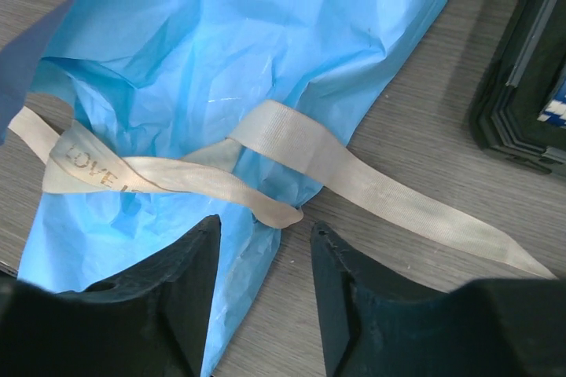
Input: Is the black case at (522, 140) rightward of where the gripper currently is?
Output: yes
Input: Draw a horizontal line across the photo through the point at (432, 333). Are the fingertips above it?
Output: Yes.
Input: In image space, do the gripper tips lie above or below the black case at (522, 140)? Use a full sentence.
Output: The gripper tips appear below the black case at (522, 140) in the picture.
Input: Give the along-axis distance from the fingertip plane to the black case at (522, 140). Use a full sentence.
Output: Ignoring sideways offset, the black case at (522, 140) is ahead of the fingertips along the approach axis by 1.4in.
